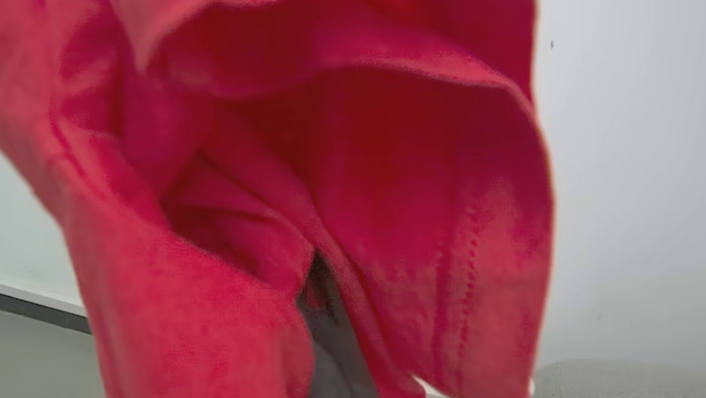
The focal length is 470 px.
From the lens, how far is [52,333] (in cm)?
82.5

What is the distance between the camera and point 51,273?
81.0cm

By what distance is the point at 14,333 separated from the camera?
0.806 metres

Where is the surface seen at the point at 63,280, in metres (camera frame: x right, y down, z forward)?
(-0.544, 0.152, 0.806)

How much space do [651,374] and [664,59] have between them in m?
0.351

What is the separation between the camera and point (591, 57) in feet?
1.900

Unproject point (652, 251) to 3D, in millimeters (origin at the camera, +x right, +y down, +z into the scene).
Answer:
(378, 67, 638)

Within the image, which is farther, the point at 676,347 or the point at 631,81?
the point at 676,347

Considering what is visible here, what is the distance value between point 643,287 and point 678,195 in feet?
0.423

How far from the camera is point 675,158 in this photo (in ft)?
1.968

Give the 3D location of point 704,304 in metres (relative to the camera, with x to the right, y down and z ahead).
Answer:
(0.454, 0.137, 0.649)

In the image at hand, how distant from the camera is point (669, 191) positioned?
2.010ft

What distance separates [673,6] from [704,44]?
0.182 ft

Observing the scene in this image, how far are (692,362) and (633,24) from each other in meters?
0.458

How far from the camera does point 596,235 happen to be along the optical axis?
64.3 centimetres

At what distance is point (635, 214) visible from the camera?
0.627 metres

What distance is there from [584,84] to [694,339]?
38.2 centimetres

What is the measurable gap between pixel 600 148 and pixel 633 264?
16.4 cm

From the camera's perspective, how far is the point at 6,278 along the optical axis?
834 millimetres
